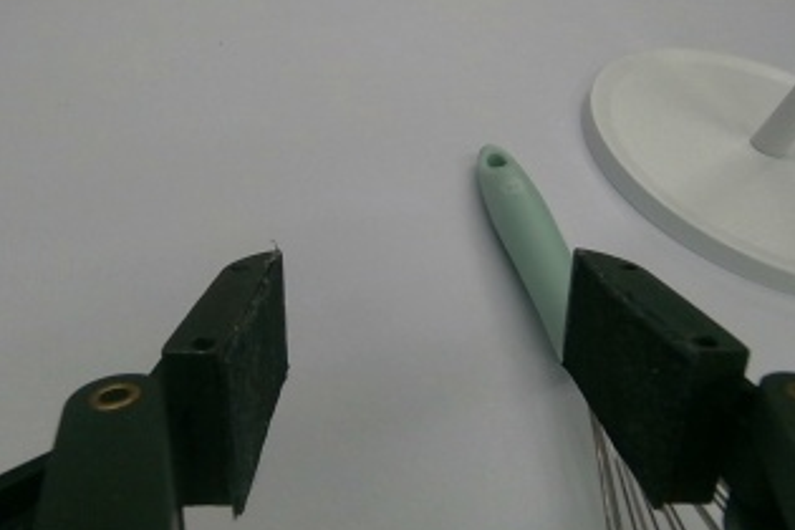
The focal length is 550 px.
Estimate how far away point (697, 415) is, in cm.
7.1
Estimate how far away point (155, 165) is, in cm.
26.5
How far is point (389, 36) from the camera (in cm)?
36.6
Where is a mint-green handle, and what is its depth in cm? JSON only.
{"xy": [526, 225], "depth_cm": 23.4}
